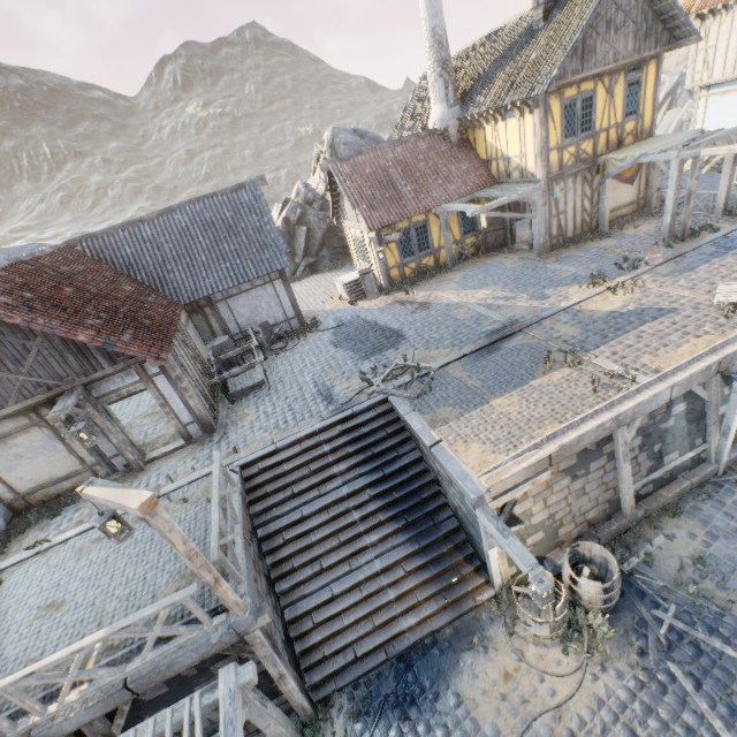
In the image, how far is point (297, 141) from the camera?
7275 cm

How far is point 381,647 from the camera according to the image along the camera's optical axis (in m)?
8.03

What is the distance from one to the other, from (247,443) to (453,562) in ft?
20.2

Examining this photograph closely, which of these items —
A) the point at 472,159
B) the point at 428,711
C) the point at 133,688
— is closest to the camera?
the point at 133,688

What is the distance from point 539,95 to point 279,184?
5477 centimetres

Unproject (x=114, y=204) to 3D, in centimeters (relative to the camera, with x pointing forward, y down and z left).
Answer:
(6044, -2691, 4165)

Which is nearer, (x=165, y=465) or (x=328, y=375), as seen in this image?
(x=165, y=465)

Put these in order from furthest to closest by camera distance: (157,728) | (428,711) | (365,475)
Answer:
1. (365,475)
2. (428,711)
3. (157,728)

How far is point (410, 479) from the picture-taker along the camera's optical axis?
9.52 meters

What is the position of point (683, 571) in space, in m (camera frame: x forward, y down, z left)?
(7.84, 4.33, -6.70)

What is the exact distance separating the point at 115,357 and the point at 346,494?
6.71 metres

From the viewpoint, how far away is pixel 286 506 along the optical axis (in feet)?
30.3

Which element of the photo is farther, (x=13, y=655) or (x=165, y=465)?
(x=165, y=465)

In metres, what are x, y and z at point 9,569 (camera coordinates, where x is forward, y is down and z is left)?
(8.72, 4.75, 8.49)

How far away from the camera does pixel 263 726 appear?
626cm

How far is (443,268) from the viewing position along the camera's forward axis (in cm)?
1794

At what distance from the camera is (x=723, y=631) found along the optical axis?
22.6ft

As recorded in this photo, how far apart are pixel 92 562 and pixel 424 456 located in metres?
7.93

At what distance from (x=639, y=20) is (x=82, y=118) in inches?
4139

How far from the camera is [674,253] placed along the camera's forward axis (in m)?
12.7

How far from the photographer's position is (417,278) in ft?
57.0

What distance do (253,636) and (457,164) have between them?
1867cm

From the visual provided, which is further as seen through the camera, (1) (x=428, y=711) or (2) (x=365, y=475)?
(2) (x=365, y=475)
